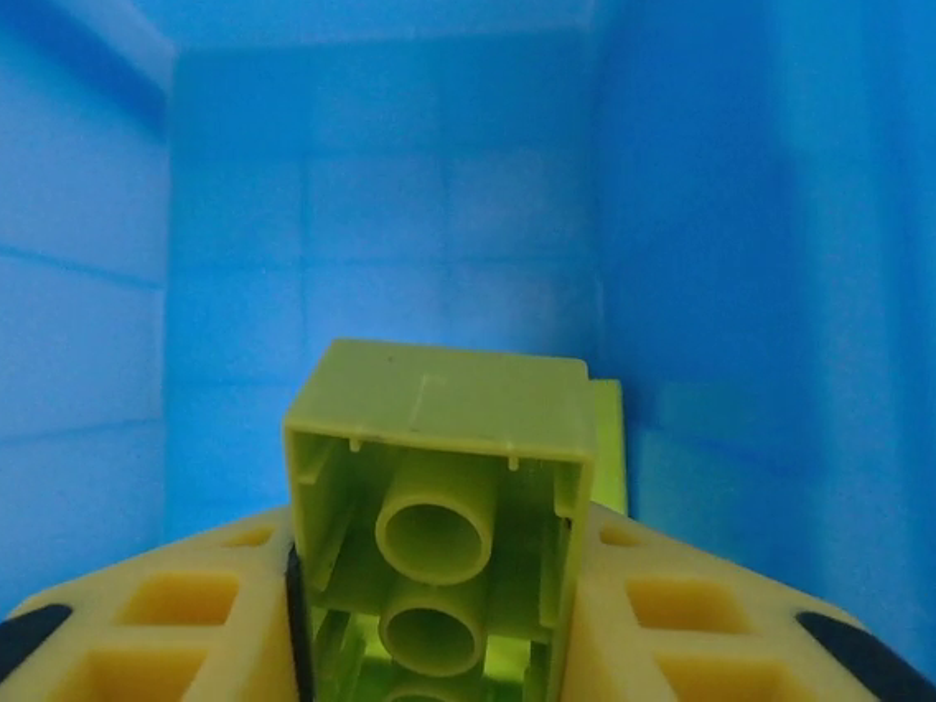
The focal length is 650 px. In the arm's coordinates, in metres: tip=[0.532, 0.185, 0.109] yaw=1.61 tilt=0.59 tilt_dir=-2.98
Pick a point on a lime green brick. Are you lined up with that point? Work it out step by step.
Lime green brick: pixel (440, 462)
Where the gripper would land: (429, 538)
Gap right in the picture ≈ 0.003 m
Gap up in the picture ≈ 0.014 m
Picture right, in the arm's axes = (cos(yaw), sin(yaw)) = (cos(1.61), sin(1.61)) = (-0.039, 0.999)
Picture up, in the arm's axes = (-sin(yaw), cos(yaw)) = (-0.999, -0.039)
Move = gap right × picture right + gap up × picture up = 0.003 × (-0.039, 0.999) + 0.014 × (-0.999, -0.039) = (-0.014, 0.002) m
New position = tip + move = (0.532, 0.185) + (-0.014, 0.002) = (0.518, 0.187) m
Length of the move = √((-0.014)² + 0.002²) = 0.014 m
Lined up (within 0.02 m)? 0.014 < 0.02, so yes
